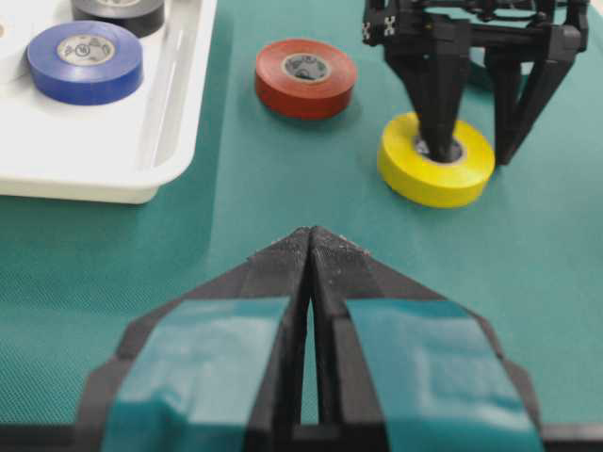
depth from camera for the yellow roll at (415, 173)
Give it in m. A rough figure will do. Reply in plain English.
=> The yellow roll at (415, 173) lies at roughly 0.38 m from the camera.
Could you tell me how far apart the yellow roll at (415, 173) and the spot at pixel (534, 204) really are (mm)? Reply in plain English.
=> A straight line from the yellow roll at (415, 173) to the spot at pixel (534, 204) would be 89 mm long.
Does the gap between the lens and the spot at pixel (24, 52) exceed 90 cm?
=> nope
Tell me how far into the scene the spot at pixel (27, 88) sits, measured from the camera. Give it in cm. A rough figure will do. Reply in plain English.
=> The spot at pixel (27, 88) sits 42 cm from the camera.
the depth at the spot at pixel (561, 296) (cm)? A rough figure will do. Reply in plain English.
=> The spot at pixel (561, 296) sits 35 cm from the camera.
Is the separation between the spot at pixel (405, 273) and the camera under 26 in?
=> yep
